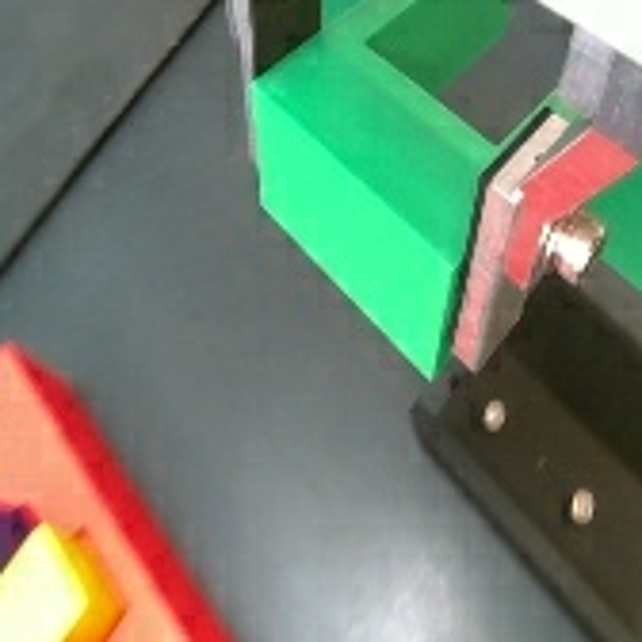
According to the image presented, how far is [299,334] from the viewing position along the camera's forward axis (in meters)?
0.34

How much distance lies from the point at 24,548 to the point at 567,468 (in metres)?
0.25

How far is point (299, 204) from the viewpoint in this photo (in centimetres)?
16.0

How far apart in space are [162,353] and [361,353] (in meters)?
0.12

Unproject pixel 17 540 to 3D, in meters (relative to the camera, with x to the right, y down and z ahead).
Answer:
(-0.138, 0.075, 0.271)

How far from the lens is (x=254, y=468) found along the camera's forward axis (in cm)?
32.6

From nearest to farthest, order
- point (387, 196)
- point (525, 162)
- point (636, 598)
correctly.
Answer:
point (525, 162) < point (387, 196) < point (636, 598)

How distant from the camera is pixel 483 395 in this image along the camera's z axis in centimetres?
30.0

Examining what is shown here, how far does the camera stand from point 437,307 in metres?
0.13

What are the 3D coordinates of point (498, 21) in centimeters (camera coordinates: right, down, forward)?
(6.1, -7.7, 20.6)

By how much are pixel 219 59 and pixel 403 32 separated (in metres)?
0.28

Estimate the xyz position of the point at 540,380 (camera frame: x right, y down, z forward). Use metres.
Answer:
(0.109, 0.022, 0.294)

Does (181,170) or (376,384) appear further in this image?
(181,170)

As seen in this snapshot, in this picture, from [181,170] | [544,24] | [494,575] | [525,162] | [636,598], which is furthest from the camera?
[181,170]

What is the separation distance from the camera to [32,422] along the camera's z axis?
12.07 inches

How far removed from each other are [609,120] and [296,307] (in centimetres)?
26.0

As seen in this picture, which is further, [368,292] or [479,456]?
[479,456]

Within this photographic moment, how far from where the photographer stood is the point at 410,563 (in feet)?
0.95

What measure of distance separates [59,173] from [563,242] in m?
0.38

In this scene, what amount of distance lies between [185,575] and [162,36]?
27.5 centimetres

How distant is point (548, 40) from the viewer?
0.36m

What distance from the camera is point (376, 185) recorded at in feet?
0.45
